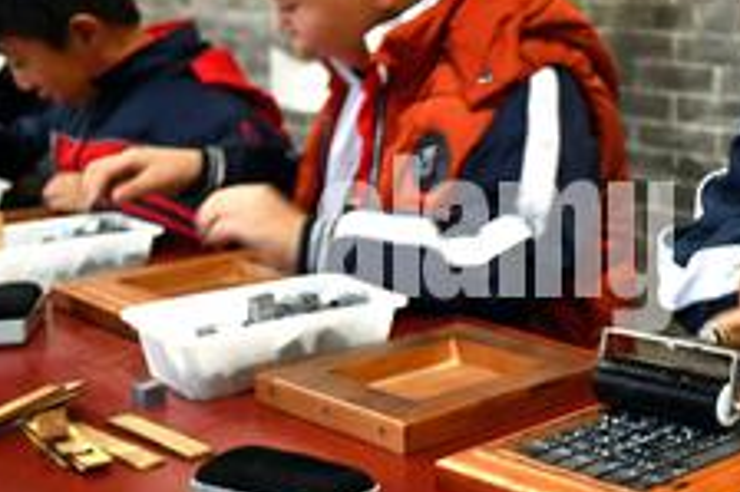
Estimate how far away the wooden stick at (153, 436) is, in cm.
111.1
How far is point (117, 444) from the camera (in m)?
1.080
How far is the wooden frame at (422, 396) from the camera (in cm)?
118.0
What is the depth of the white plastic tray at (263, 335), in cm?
125.9
